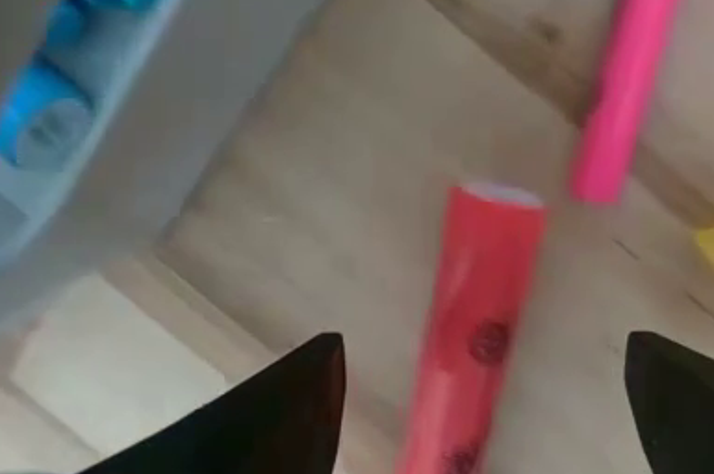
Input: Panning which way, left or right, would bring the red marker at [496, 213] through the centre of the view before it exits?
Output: right
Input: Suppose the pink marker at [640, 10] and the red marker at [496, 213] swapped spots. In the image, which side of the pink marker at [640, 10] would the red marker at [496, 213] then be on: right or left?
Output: right
